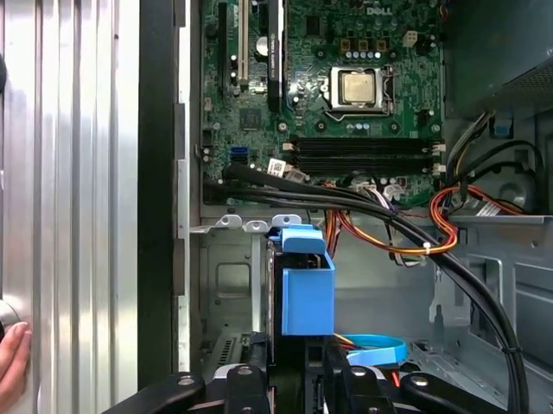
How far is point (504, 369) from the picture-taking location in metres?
0.261

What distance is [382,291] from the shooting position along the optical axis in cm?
36.1

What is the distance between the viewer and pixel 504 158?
35.8 centimetres

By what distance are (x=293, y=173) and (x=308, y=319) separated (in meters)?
0.170

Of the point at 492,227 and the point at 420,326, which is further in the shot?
the point at 420,326

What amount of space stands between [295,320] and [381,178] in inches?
9.53

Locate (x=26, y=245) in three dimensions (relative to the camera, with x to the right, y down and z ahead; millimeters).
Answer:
(-261, 36, 352)

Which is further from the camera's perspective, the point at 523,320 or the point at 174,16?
the point at 523,320

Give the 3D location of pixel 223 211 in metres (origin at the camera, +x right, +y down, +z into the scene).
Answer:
(-0.054, 0.000, 0.347)

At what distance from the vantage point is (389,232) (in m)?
0.295

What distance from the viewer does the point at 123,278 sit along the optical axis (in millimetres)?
354

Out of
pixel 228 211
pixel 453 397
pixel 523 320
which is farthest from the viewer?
pixel 228 211

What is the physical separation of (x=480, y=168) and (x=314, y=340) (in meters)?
0.314

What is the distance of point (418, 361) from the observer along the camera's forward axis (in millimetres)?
321

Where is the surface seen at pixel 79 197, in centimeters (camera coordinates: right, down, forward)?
(-20.6, -1.5, 35.5)

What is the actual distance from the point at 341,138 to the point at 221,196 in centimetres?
13.2

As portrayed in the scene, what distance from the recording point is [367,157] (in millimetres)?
340

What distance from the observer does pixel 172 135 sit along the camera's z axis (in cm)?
18.6

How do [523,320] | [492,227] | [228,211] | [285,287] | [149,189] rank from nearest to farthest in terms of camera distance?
[285,287] → [149,189] → [523,320] → [492,227] → [228,211]

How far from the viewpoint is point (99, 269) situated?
35.4cm

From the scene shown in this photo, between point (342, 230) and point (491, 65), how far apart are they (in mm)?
197

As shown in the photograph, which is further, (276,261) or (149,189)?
(149,189)

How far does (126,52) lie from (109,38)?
0.024m
